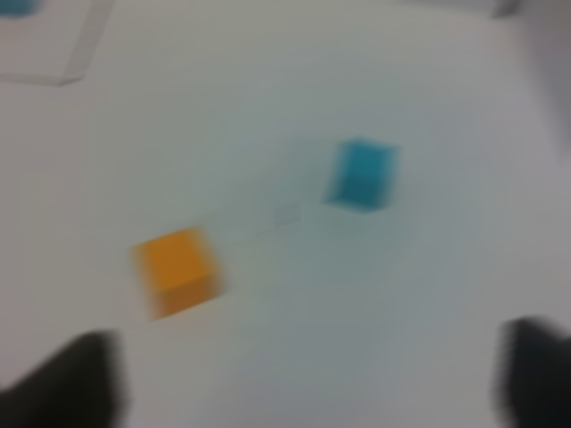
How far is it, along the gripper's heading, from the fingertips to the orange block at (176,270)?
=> approximately 21.8 cm
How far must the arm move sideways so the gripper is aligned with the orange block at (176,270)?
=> left: 7.5 cm
